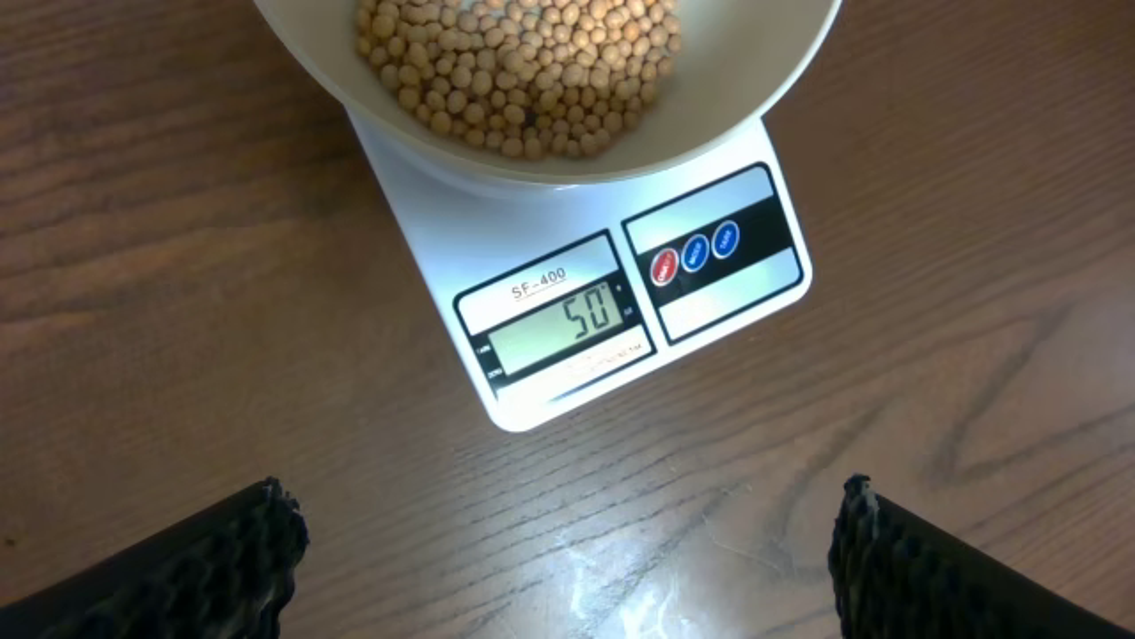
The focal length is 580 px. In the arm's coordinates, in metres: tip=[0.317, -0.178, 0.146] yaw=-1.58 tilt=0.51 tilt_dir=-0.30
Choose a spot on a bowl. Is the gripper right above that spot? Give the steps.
Bowl: at (751, 38)
Spot straight below the gripper: (515, 413)
Offset right in the image ≈ 0.069 m
Offset up in the image ≈ 0.128 m
Image right, in the arm's axes = (cos(yaw), sin(yaw)) = (cos(-1.58), sin(-1.58)) = (-0.009, -1.000)
Image up, in the arm's axes = (-sin(yaw), cos(yaw)) = (1.000, -0.009)
Move = offset right × image right + offset up × image up = 0.069 × (-0.009, -1.000) + 0.128 × (1.000, -0.009) = (0.127, -0.070) m
Goal = tip + move = (0.317, -0.178) + (0.127, -0.070) = (0.444, -0.248) m
Length of the move = √(0.127² + (-0.070)²) = 0.145 m
Lined up (within 0.02 m)? 0.145 ≥ 0.02, so no
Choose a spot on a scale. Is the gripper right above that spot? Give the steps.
Scale: at (596, 277)
Spot straight below the gripper: (515, 413)
Offset right in the image ≈ 0.031 m
Offset up in the image ≈ 0.055 m
Image right, in the arm's axes = (cos(yaw), sin(yaw)) = (cos(-1.58), sin(-1.58)) = (-0.009, -1.000)
Image up, in the arm's axes = (-sin(yaw), cos(yaw)) = (1.000, -0.009)
Move = offset right × image right + offset up × image up = 0.031 × (-0.009, -1.000) + 0.055 × (1.000, -0.009) = (0.055, -0.031) m
Goal = tip + move = (0.317, -0.178) + (0.055, -0.031) = (0.372, -0.209) m
Length of the move = √(0.055² + (-0.031)²) = 0.063 m
Lined up (within 0.02 m)? 0.063 ≥ 0.02, so no
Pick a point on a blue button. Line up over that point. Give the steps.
Blue button: at (727, 236)
Spot straight below the gripper: (515, 413)
Offset right in the image ≈ 0.086 m
Offset up in the image ≈ 0.074 m
Image right, in the arm's axes = (cos(yaw), sin(yaw)) = (cos(-1.58), sin(-1.58)) = (-0.009, -1.000)
Image up, in the arm's axes = (-sin(yaw), cos(yaw)) = (1.000, -0.009)
Move = offset right × image right + offset up × image up = 0.086 × (-0.009, -1.000) + 0.074 × (1.000, -0.009) = (0.073, -0.087) m
Goal = tip + move = (0.317, -0.178) + (0.073, -0.087) = (0.390, -0.265) m
Length of the move = √(0.073² + (-0.087)²) = 0.114 m
Lined up to begin with (within 0.02 m)? 0.114 ≥ 0.02, so no
